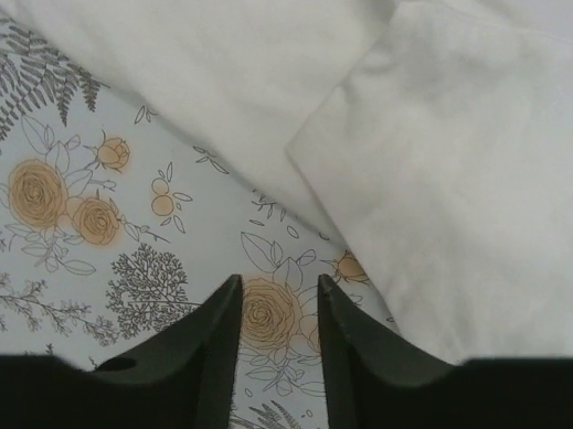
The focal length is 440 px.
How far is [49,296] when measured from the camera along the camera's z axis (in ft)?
0.832

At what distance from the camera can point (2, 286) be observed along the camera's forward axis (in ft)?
0.855

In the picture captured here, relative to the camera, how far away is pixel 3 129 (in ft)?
0.804

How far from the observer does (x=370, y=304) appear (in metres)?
0.212

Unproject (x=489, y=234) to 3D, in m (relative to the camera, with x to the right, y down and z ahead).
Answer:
(0.091, 0.009, 0.195)

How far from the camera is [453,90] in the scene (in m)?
0.190

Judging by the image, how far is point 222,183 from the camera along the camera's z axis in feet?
0.721

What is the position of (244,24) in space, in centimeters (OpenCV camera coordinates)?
(-2.0, -8.9, 20.7)

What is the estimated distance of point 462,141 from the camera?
0.631ft

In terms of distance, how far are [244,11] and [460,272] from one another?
15.8 cm

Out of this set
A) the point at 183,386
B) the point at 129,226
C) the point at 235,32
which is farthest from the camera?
the point at 129,226

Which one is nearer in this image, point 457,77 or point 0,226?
point 457,77

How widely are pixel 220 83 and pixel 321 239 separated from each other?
9.1 cm

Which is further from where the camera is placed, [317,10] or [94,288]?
[94,288]

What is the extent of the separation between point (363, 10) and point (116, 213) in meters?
0.161

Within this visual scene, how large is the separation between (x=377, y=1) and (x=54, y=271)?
0.224 metres

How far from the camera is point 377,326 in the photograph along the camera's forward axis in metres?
0.098

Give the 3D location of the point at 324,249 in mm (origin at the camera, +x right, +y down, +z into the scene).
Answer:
(18, 17, 213)

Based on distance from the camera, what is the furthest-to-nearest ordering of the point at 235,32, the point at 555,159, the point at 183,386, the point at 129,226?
the point at 129,226 → the point at 235,32 → the point at 555,159 → the point at 183,386

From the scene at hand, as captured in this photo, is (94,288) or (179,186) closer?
(179,186)

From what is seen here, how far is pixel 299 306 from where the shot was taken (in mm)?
219

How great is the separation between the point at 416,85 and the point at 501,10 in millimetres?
44

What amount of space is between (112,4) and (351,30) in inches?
4.80
